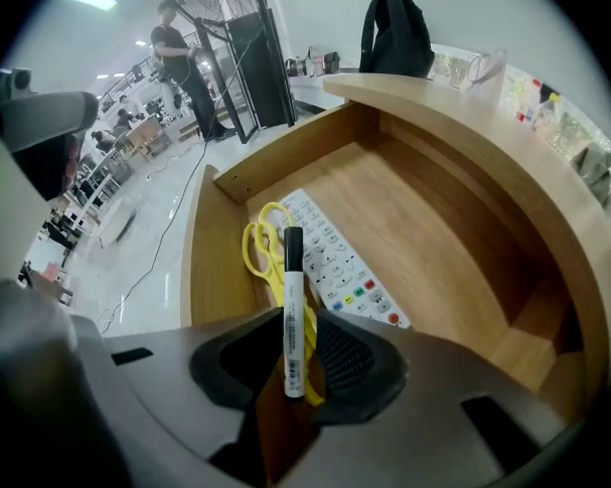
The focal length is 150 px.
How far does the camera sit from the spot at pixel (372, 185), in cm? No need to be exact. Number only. 18
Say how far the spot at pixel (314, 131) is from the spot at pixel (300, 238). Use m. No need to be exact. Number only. 0.18
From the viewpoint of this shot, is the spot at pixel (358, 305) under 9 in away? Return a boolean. true
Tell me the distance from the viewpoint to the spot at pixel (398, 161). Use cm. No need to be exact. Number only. 19
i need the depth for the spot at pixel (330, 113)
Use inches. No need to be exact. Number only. 7
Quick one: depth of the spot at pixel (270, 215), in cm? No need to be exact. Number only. 19
